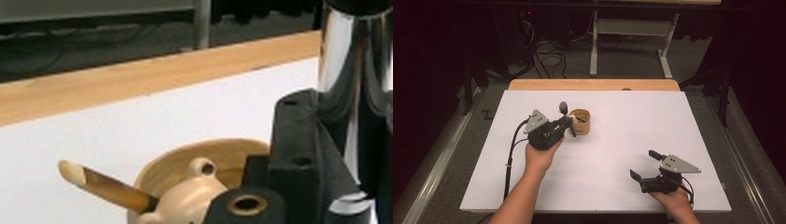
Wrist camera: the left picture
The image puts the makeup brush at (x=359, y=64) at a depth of 0.082 m.
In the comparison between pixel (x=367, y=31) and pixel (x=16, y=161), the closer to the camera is pixel (x=367, y=31).
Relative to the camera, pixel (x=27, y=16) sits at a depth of 1.674 m.
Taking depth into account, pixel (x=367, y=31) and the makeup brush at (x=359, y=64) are 0.006 m apart.
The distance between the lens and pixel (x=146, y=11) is 1.872 m.
